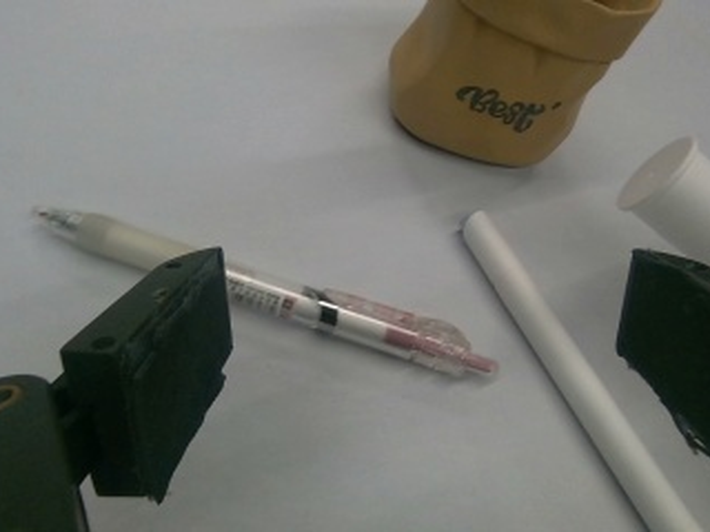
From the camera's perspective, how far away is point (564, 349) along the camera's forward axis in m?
0.159

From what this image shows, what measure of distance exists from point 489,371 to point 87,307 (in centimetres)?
12.3

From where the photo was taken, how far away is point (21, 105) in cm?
17.5

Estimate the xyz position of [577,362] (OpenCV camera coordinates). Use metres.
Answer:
(0.074, 0.032, 0.157)

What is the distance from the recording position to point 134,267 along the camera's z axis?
0.151m

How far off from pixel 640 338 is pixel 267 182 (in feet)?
0.440

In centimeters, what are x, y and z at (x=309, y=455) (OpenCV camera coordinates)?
(-1.2, 5.2, 13.3)

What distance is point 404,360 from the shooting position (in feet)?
0.508

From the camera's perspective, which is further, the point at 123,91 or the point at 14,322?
the point at 123,91

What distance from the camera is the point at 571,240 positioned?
0.201 metres

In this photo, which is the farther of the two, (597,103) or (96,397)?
(597,103)

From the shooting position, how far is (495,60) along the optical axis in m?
0.170

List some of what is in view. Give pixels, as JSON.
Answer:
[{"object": "clear pink-tipped plastic pen", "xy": [271, 302]}]

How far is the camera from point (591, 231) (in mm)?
207

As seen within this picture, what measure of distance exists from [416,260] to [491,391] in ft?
0.174

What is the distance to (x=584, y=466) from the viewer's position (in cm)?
14.8

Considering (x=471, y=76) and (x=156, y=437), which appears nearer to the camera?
(x=156, y=437)

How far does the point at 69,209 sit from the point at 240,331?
6.9 cm
